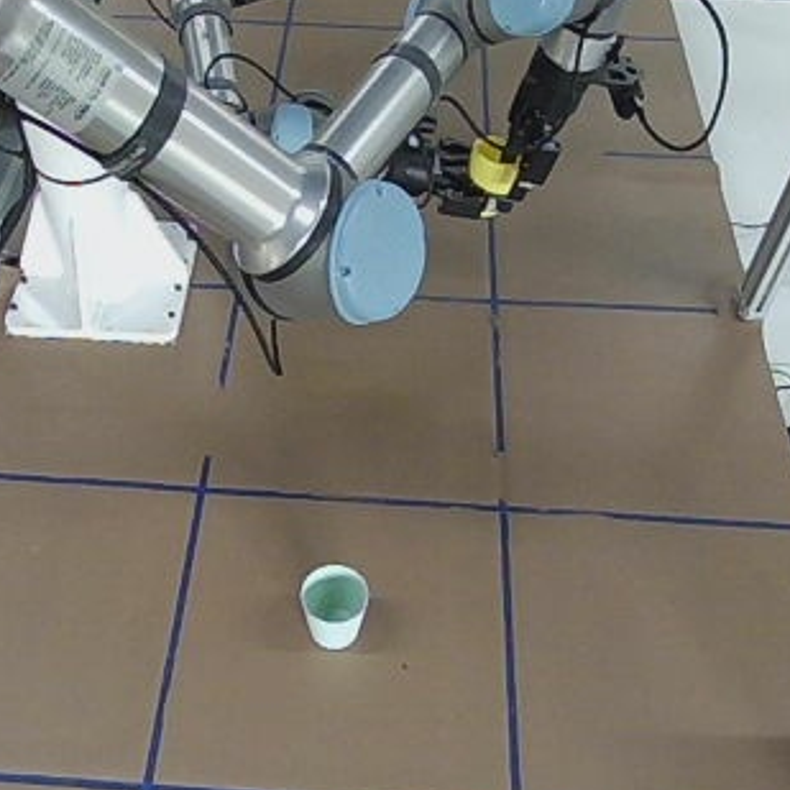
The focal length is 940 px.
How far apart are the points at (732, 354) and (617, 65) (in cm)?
48.3
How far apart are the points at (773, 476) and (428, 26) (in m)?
0.724
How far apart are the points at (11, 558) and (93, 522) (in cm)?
11.0
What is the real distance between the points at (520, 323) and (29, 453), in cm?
74.7
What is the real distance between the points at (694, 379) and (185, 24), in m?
0.924
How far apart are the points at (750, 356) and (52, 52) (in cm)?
112.1
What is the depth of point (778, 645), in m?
1.121
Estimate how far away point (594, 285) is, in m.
1.493
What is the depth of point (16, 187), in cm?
135.2
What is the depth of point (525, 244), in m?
1.545
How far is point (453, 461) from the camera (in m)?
1.282
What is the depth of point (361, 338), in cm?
141.5
